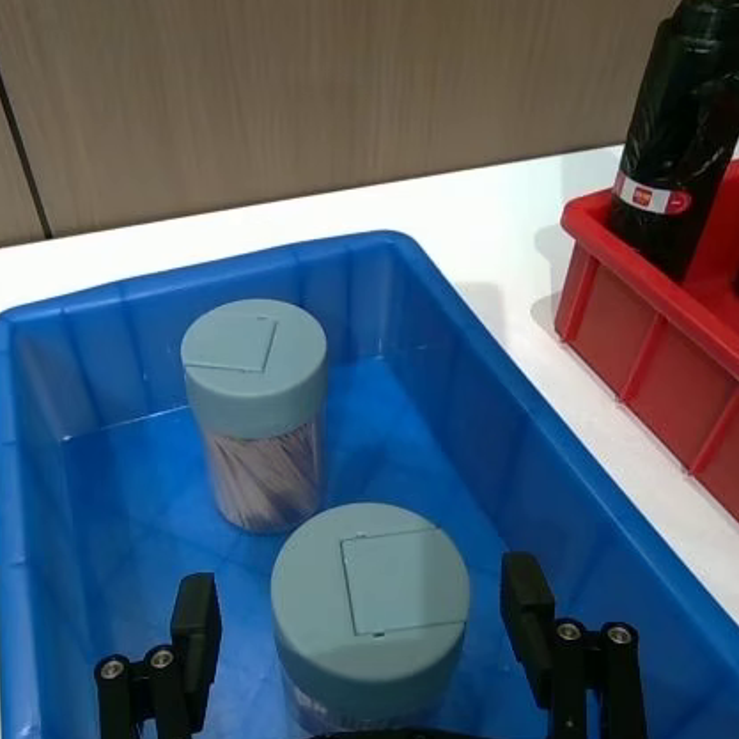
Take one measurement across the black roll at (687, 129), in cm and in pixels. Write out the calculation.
Actual size ≈ 3.9 cm
Endpoints: (634, 114), (734, 143)
Apparent size = √((734 - 634)² + (143 - 114)²) = 104 px
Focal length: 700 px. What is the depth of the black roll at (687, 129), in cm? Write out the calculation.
Depth = focal length · actual size / apparent size = 700 · 3.9 / 104 = 26.2 cm
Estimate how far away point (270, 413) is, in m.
0.220
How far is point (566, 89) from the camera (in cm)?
49.0
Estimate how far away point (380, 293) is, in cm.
31.8
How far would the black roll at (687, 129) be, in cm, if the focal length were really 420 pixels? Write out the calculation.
Depth = focal length · actual size / apparent size = 420 · 3.9 / 104 = 15.8 cm
